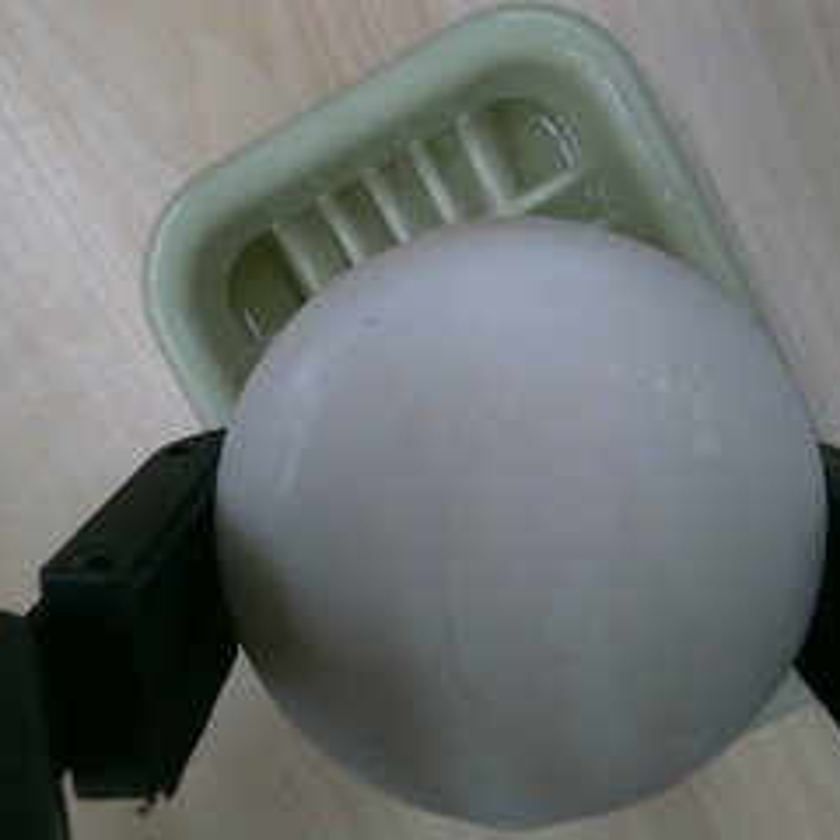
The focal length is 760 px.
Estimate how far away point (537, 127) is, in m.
0.123
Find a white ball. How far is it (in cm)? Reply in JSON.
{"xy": [516, 516], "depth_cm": 7.0}
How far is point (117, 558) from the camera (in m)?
0.068
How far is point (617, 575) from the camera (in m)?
0.071
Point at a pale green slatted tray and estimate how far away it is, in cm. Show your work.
Position in the image: (208, 264)
Opposite edges: (150, 253), (680, 158)
Apparent size = √((680 − 150)² + (253 − 158)²) = 538 px
Physical size ≈ 8.2 cm
Depth = focal length × physical size / apparent size = 760 × 8.2 / 538 = 11.6 cm
